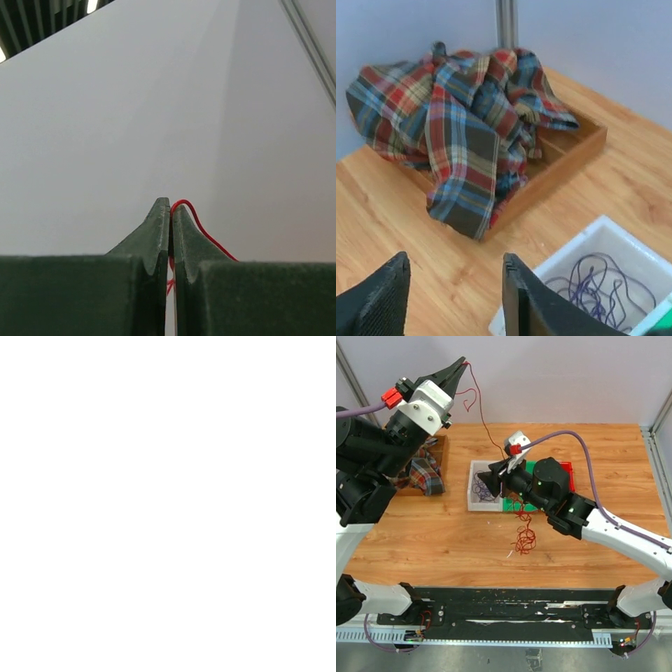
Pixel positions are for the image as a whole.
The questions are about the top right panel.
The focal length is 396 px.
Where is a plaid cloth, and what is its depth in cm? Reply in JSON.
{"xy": [464, 132], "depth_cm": 49.0}
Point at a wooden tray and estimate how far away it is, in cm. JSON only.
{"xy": [578, 145], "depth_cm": 57.2}
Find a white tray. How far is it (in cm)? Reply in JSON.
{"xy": [647, 254], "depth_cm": 42.1}
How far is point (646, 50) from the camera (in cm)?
59.7
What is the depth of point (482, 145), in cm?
49.9
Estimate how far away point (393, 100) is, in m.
0.525
